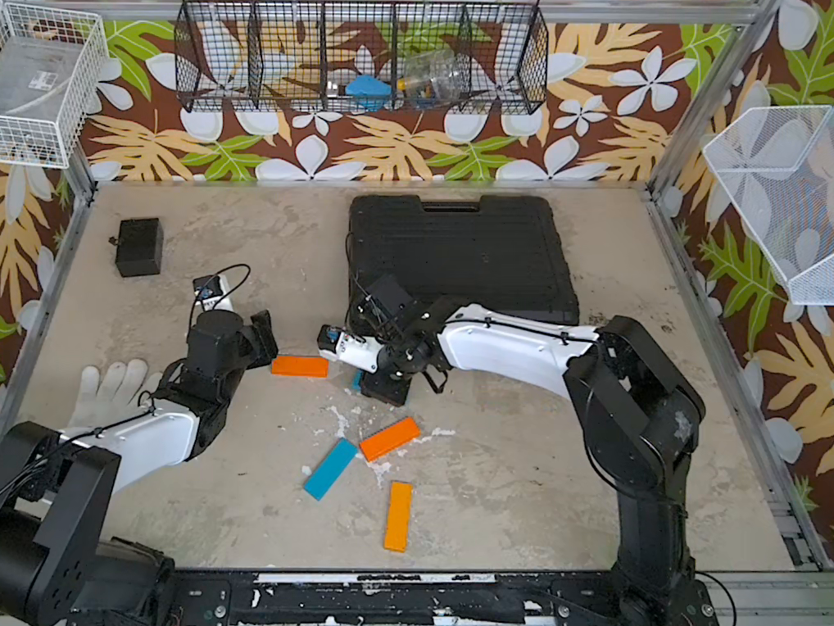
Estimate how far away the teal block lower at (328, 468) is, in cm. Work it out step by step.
Physical size ≈ 9.2 cm
Edges: (309, 495), (348, 442)
Size in the image = √((348 − 309)² + (495 − 442)²) = 66 px
Focal length ≈ 600 px
Distance = focal length × physical size ÷ size in the image = 600 × 9.2 ÷ 66 = 83.6 cm
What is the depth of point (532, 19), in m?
0.941
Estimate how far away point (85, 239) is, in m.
1.163
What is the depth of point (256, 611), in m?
0.764
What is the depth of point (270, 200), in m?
1.216
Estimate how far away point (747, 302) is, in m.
1.010
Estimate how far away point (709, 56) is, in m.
1.045
